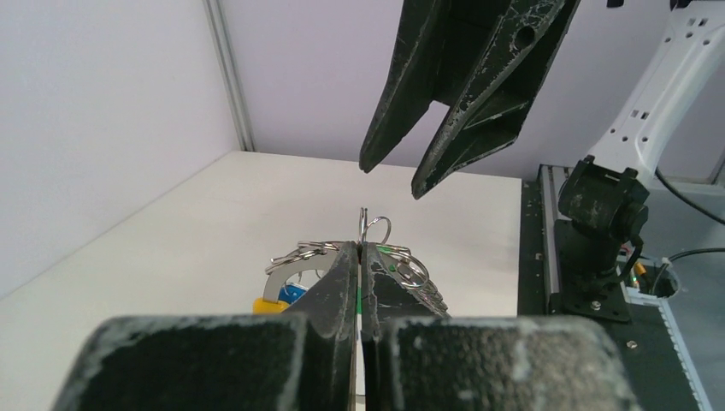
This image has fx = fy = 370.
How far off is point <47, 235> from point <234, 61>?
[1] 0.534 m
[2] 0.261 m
[1]

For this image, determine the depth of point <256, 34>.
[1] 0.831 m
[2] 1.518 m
[1]

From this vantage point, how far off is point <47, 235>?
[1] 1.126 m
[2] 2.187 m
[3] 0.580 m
[3]

